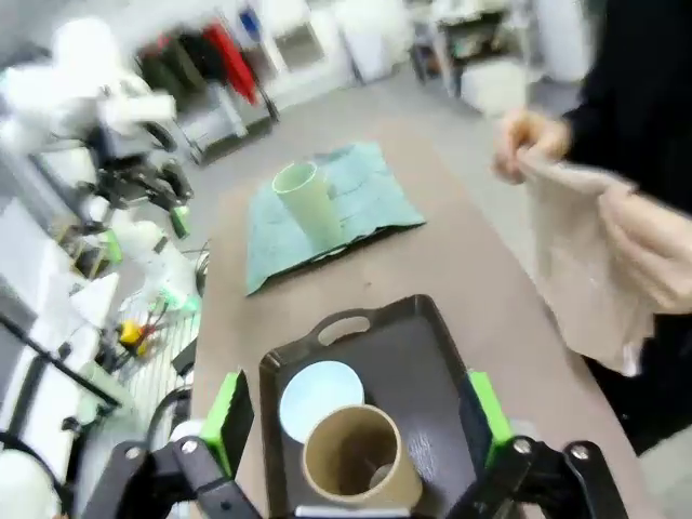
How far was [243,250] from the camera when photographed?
0.89m

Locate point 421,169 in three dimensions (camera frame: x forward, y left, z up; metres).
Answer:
(0.845, -0.157, 0.222)

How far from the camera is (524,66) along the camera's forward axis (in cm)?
239.3

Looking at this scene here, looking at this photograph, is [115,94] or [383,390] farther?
[383,390]

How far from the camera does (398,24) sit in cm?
365.3

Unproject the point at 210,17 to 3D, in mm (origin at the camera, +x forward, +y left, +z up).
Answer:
(3375, 1483, 2654)

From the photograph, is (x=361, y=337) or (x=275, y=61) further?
(x=275, y=61)

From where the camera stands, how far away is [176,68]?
136.35 inches

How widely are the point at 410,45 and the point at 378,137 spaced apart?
2811 mm

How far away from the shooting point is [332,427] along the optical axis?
1.125ft

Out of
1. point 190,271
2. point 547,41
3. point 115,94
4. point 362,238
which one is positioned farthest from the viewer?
point 547,41

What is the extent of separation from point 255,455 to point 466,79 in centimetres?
266.9

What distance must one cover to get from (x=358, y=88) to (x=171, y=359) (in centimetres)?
359.2

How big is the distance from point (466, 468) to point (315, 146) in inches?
119.00

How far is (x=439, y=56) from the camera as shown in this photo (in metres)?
2.71

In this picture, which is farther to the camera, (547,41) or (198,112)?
(198,112)

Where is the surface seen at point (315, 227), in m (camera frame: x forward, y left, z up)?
(0.726, 0.066, 0.077)

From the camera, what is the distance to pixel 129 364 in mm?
980

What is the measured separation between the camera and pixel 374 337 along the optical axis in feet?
1.90

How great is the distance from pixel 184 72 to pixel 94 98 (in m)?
3.95

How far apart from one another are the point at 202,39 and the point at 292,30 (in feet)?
3.13

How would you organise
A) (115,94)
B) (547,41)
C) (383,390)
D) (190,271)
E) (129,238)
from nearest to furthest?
(115,94), (383,390), (129,238), (190,271), (547,41)

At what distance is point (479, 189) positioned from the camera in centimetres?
204.0
